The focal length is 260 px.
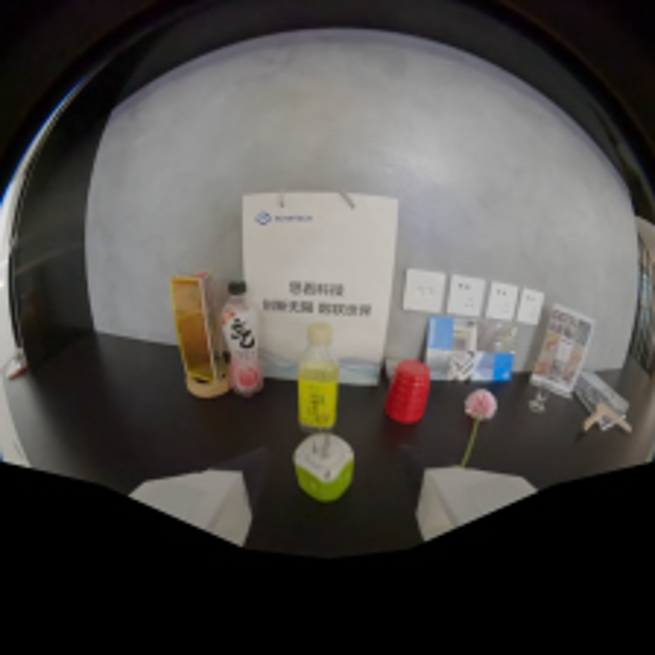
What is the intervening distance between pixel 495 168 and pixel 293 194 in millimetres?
454

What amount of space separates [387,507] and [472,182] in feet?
1.970

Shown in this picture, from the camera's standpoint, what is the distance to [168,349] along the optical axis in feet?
1.948

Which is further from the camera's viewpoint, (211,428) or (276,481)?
(211,428)

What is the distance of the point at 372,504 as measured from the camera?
0.256 m

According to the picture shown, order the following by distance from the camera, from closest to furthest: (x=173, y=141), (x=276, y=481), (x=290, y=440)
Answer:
(x=276, y=481) < (x=290, y=440) < (x=173, y=141)

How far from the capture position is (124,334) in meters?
0.640

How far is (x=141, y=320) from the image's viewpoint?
0.610m

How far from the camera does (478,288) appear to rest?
485mm

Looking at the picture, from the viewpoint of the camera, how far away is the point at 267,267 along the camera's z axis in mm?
415

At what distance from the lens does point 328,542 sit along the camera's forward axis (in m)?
0.205

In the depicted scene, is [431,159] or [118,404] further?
[431,159]

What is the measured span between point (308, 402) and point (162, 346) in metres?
0.511

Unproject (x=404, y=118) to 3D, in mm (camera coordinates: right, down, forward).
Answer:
(162, -443, 374)

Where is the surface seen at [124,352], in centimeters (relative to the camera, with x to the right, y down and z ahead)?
(-57.9, 6.6, 55.2)

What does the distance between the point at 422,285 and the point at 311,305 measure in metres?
0.233

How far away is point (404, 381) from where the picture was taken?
386 millimetres

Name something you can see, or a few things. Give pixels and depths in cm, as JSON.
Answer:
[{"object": "dark table", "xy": [133, 425], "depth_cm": 32.4}, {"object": "white paper bag", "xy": [323, 285], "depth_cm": 42.1}, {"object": "grey wall", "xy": [366, 133], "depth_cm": 40.0}, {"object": "pink flower", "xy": [478, 407], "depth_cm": 40.0}, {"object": "tall amber box", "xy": [197, 337], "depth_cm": 42.0}, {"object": "red can", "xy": [407, 393], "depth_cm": 38.6}]
